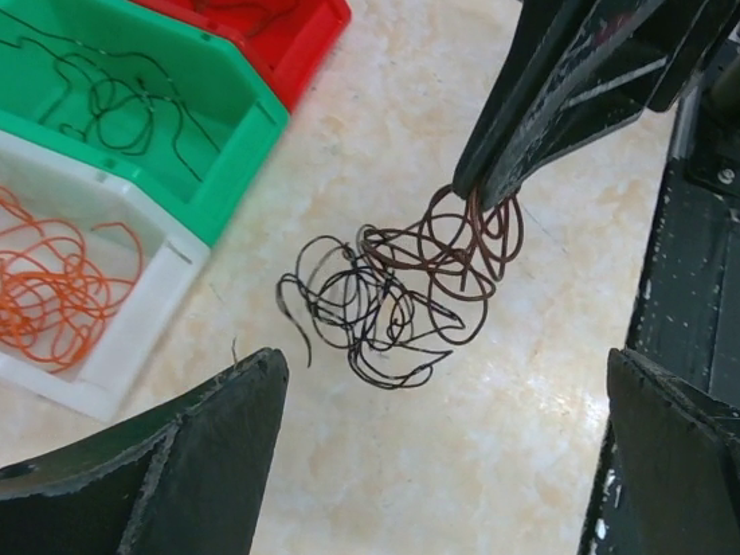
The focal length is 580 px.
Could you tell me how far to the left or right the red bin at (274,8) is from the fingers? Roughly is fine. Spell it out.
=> Left fourteen centimetres.
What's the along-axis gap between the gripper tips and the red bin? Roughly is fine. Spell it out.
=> Forty-one centimetres.
